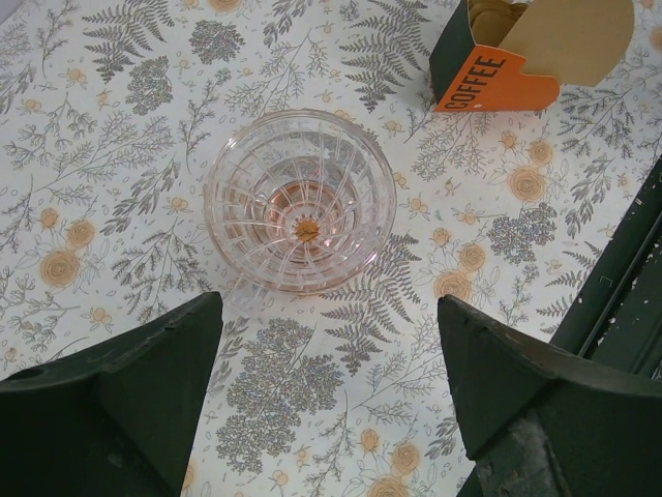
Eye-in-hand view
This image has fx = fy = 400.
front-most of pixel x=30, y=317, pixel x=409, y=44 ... pixel x=30, y=317
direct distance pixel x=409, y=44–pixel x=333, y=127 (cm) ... 31
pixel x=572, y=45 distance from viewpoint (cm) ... 33
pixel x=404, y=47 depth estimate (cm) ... 47
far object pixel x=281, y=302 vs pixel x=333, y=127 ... pixel x=281, y=302
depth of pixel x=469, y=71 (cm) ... 37
